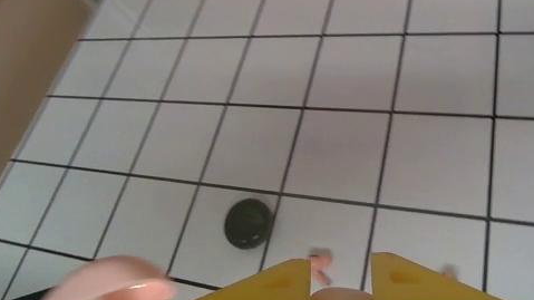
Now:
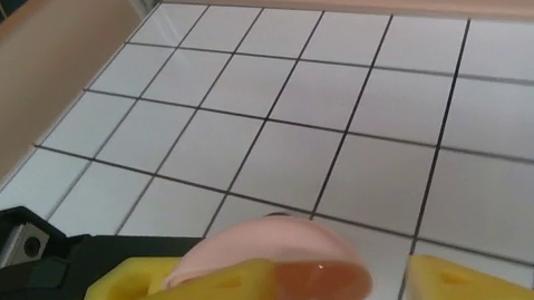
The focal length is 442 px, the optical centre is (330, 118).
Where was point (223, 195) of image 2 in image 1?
[196, 187]
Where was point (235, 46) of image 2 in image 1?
[188, 30]
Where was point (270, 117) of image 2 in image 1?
[230, 102]
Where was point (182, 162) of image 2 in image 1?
[153, 158]
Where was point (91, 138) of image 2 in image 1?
[64, 145]
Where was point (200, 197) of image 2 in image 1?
[174, 192]
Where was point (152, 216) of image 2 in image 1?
[133, 217]
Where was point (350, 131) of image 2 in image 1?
[307, 106]
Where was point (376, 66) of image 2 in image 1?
[327, 34]
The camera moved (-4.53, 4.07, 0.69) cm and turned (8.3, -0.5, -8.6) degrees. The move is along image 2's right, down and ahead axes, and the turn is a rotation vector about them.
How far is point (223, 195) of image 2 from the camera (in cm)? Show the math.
In image 1: (196, 187)
Lens distortion: small
Without the rotation = (196, 187) rotated by (-8.3, 0.5, 8.6) degrees = (182, 233)
Shift in x = 182 - 223 = -41 px
Pixels from centre = 182 - 330 = -148 px
Depth = (focal length * move right - pixels from centre * move ahead) / shift = (442 * (-4.53) - (-148) * 0.69) / (-41) = (-2002.26 - (-102.12)) / (-41) = -1900.14 / (-41) = 46.3 cm
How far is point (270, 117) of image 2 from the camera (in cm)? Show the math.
In image 1: (230, 102)
Lens distortion: small
Without the rotation = (230, 102) rotated by (-8.3, 0.5, 8.6) degrees = (232, 151)
Shift in x = 232 - 270 = -38 px
Pixels from centre = 232 - 330 = -98 px
Depth = (focal length * move right - pixels from centre * move ahead) / shift = (442 * (-4.53) - (-98) * 0.69) / (-38) = (-2002.26 - (-67.62)) / (-38) = -1934.64 / (-38) = 50.9 cm
